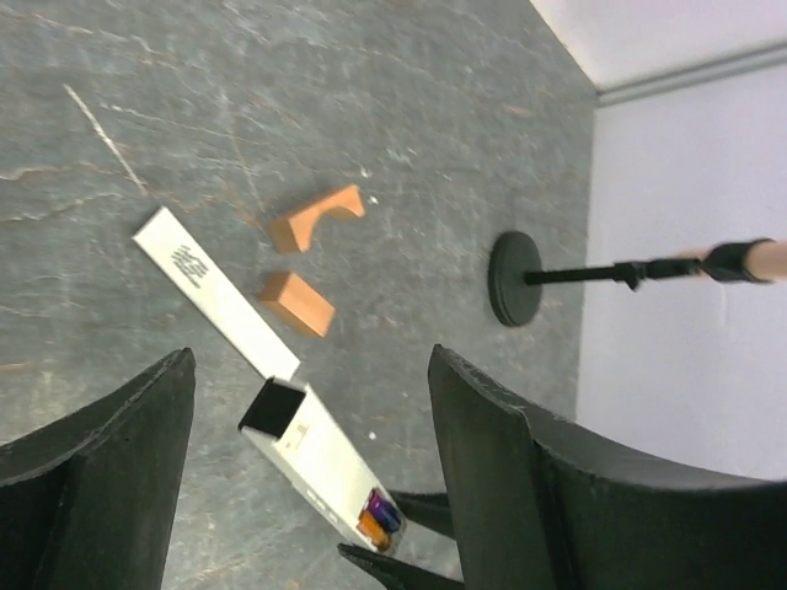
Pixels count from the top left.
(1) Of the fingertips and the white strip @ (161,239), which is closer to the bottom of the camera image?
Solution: The fingertips.
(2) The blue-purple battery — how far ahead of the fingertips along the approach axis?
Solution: ~14 mm.
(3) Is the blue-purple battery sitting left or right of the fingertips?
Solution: Right.
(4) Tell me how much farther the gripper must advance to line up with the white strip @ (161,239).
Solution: ~150 mm.
